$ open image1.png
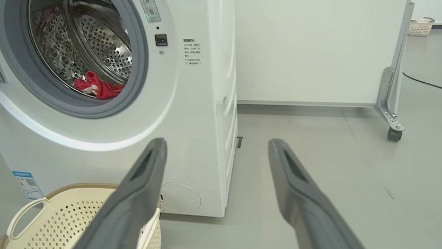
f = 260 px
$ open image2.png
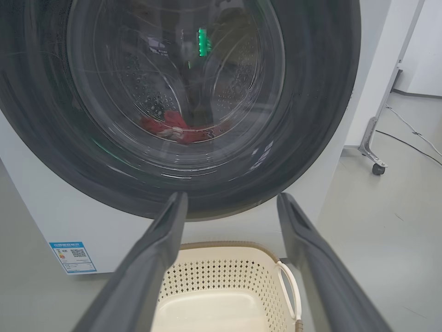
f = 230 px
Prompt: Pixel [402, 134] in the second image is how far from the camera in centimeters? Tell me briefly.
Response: 152.0 cm from the camera.

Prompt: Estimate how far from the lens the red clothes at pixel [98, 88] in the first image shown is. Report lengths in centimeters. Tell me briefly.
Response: Its depth is about 62.6 cm.

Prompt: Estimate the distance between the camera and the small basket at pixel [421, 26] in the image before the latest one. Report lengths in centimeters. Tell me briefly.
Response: Roughly 238.0 cm from the viewpoint.

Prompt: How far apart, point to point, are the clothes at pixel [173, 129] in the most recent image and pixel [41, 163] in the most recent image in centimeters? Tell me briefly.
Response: Looks like 22.2 cm.

